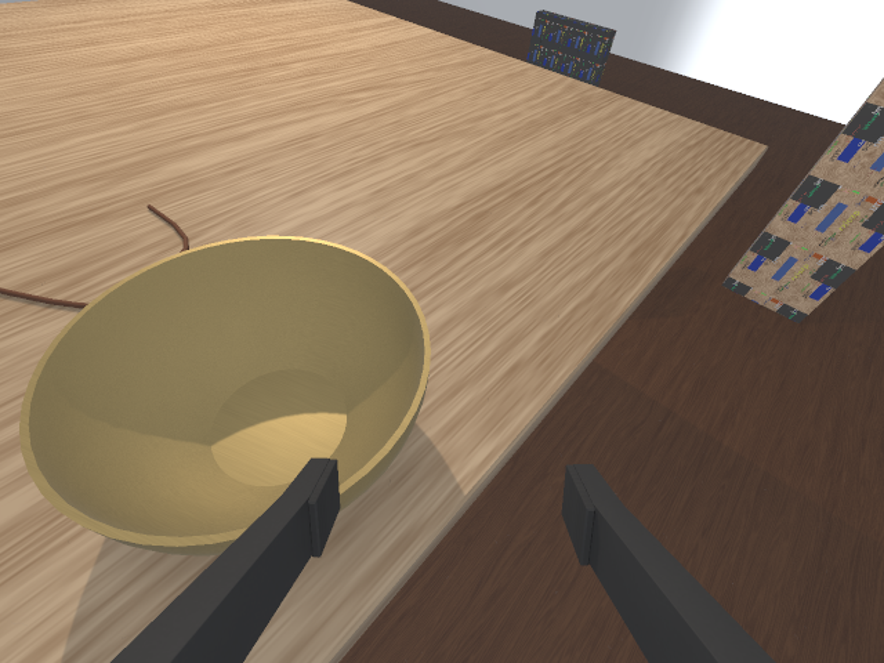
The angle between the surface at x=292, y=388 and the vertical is 90 degrees.
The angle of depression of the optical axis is 49 degrees.
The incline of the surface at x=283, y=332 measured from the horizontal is 43 degrees.
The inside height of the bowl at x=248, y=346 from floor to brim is 2.6 inches.
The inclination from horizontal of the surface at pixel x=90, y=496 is 75 degrees.
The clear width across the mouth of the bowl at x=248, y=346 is 6.1 inches.
